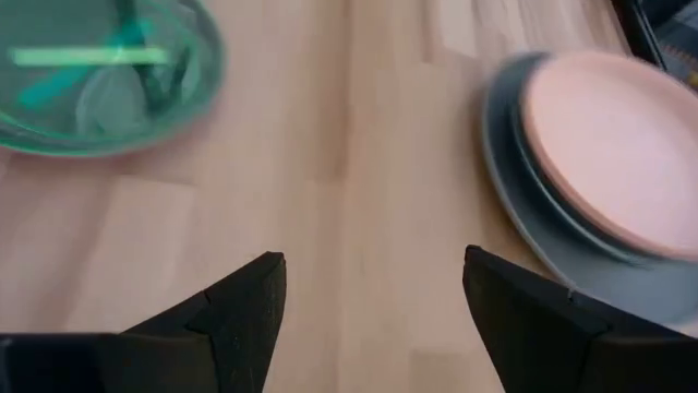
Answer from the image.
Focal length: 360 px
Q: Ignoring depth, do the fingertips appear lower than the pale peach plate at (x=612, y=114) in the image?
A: yes
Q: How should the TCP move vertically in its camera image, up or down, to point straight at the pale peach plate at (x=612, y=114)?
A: up
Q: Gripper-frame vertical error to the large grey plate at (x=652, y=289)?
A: down by 0.108 m
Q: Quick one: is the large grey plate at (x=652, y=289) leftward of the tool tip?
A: no
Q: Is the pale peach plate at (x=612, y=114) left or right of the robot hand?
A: right
